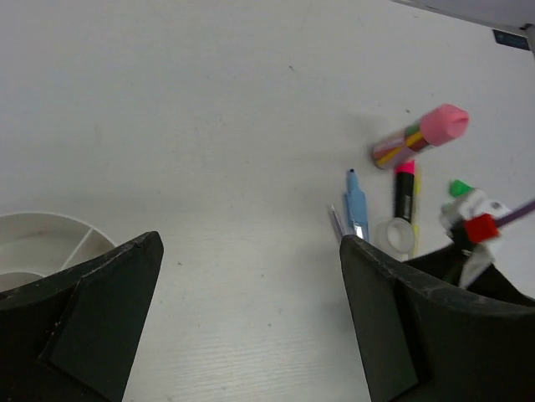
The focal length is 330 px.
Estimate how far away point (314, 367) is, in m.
0.376
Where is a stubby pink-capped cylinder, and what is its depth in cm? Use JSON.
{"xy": [445, 123], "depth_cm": 36.2}
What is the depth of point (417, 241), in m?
0.467
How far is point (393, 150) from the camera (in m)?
0.435
